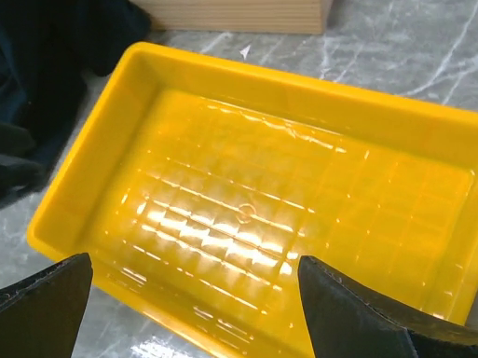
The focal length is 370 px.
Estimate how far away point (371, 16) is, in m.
0.38
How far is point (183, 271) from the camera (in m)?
0.37
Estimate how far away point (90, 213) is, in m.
0.42
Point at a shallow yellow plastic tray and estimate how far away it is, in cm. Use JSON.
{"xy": [211, 171], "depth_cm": 39.0}
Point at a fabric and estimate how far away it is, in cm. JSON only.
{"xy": [34, 44], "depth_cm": 40.4}
